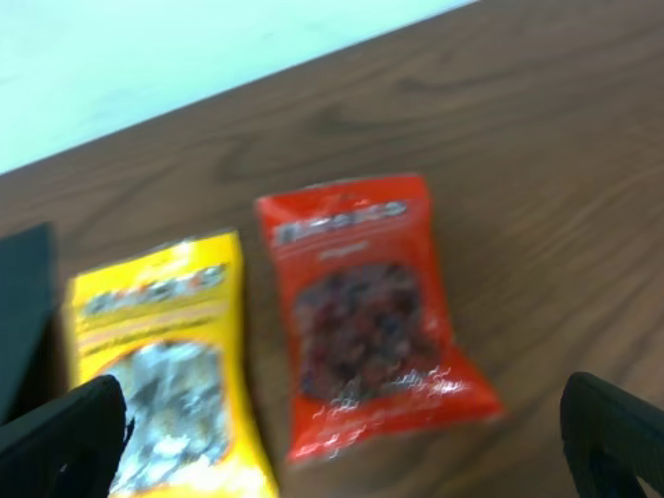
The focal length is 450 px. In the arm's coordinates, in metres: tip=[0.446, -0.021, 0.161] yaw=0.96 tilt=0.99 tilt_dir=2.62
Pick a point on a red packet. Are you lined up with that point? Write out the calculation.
Red packet: at (388, 381)
Spot straight below the gripper: (383, 478)
Offset right in the image ≈ 0.007 m
Offset up in the image ≈ 0.043 m
Image right, in the arm's axes = (cos(yaw), sin(yaw)) = (cos(0.96), sin(0.96)) = (0.574, 0.819)
Image up, in the arm's axes = (-sin(yaw), cos(yaw)) = (-0.819, 0.574)
Move = offset right * image right + offset up * image up = 0.007 * (0.574, 0.819) + 0.043 * (-0.819, 0.574) = (-0.031, 0.030) m
Goal = tip + move = (0.446, -0.021) + (-0.031, 0.030) = (0.415, 0.009) m
Distance to move = sqrt((-0.031)^2 + 0.030^2) = 0.043 m
Lined up (within 0.02 m)? 0.043 >= 0.02, so no
